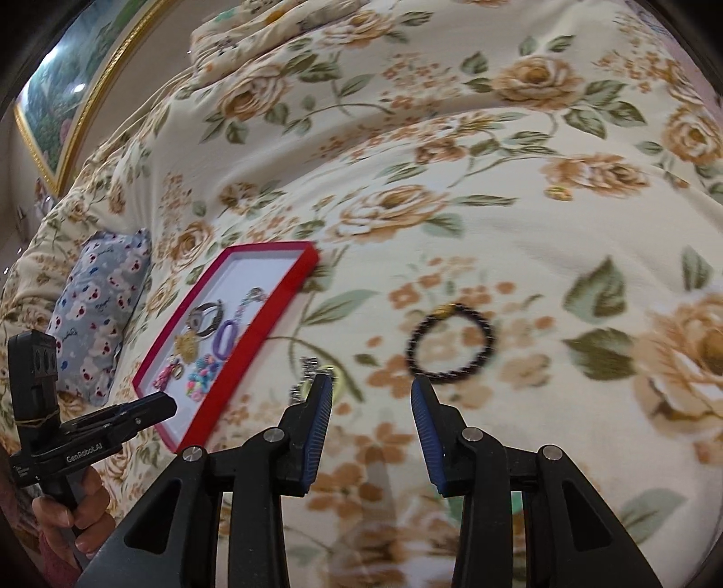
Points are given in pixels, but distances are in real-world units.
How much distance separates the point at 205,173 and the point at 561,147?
70.7 cm

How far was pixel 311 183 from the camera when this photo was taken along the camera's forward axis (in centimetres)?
48.4

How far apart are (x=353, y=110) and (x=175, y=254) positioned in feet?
1.857

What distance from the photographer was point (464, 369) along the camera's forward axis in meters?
0.171

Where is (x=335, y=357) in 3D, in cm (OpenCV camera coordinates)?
(-2.7, 3.9, 22.7)

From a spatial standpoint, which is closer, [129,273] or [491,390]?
[491,390]

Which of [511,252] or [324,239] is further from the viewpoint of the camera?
[324,239]

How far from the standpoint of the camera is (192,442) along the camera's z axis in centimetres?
20.8

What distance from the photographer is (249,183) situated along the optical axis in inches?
20.92

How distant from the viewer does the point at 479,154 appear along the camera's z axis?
0.332 m

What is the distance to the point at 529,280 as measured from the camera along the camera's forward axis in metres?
0.188

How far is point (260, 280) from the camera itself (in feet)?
1.192

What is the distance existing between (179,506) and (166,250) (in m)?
0.799

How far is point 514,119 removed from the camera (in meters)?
0.343

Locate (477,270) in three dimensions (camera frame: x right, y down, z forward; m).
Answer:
(0.091, -0.033, 0.216)

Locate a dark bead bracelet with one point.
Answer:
(450, 346)

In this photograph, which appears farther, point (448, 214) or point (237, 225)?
point (237, 225)

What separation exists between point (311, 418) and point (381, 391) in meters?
0.106
